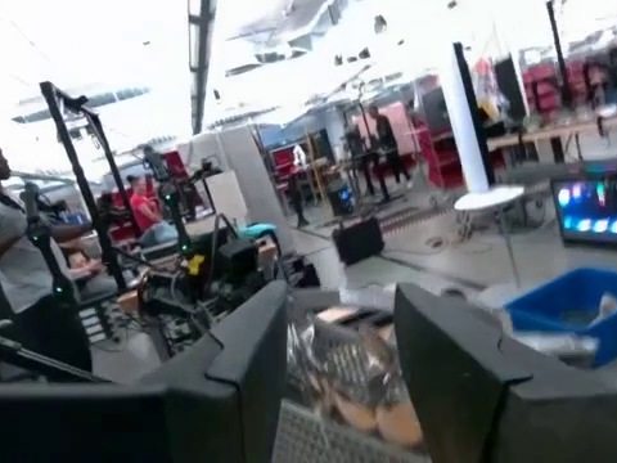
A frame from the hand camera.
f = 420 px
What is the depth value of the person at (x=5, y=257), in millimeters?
2103 mm
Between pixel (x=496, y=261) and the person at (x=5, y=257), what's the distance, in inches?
125.9 in
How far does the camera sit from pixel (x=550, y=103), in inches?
147.8 in
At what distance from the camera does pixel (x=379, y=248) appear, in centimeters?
446.6 cm
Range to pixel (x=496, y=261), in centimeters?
321.2 cm
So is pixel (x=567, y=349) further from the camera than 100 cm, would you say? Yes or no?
No
